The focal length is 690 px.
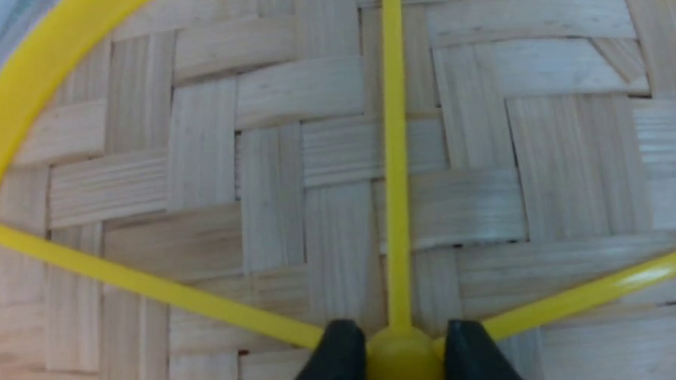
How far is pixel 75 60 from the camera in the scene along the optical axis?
0.159m

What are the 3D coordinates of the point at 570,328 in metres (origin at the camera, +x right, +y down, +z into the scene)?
(0.042, 0.025, 0.123)

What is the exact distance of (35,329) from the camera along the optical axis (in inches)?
5.74

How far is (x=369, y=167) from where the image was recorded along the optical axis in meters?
0.139

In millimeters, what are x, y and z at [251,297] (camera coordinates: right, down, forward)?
(-17, 21, 138)

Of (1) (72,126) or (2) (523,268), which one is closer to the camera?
(2) (523,268)

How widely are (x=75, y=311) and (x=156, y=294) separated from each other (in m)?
0.018

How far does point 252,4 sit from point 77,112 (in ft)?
0.148

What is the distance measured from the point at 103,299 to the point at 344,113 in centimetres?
6.2

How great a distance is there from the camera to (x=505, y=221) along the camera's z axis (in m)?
0.132

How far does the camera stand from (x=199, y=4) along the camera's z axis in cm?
15.7

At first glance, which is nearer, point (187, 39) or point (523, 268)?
point (523, 268)

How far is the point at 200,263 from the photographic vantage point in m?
0.142

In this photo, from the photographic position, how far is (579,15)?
0.466ft

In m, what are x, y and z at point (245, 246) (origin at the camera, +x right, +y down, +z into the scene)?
(-0.019, 0.011, 0.141)

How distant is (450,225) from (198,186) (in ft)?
0.174

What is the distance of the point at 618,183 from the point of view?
0.133m

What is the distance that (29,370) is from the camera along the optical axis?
0.145m

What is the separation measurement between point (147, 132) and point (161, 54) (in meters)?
0.018

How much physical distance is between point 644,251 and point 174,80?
0.104 m
